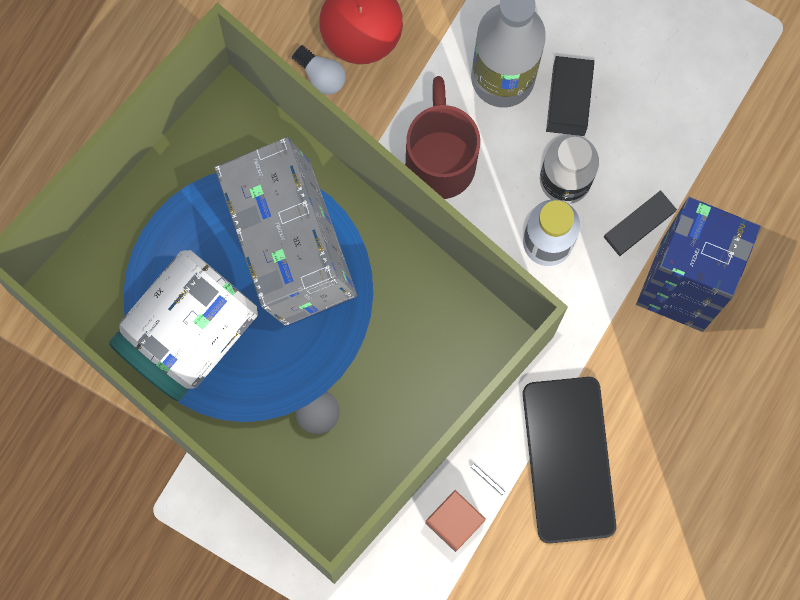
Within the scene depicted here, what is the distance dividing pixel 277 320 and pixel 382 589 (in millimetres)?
260

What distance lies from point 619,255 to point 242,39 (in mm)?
404

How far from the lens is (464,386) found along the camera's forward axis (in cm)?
217.4

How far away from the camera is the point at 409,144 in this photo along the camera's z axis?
2.119 meters

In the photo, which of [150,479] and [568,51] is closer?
[568,51]

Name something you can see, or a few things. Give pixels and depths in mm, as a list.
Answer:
- phone [569,460]: 2159 mm
- box [698,264]: 2002 mm

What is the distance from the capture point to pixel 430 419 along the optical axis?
2.169 metres

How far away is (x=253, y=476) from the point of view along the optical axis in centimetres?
215.9

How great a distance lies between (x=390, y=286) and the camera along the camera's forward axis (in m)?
2.189

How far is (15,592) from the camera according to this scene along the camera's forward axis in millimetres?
3023

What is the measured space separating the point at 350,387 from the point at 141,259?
223mm

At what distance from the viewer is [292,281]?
6.743ft

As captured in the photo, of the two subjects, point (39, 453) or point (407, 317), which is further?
point (39, 453)

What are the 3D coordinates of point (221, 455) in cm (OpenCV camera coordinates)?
(-16.1, 14.1, 216.2)

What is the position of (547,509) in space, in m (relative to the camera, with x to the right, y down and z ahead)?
(0.133, 0.188, 2.151)

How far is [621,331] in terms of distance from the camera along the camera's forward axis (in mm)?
2187

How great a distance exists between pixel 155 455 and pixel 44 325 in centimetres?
88.8

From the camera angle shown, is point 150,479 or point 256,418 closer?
point 256,418
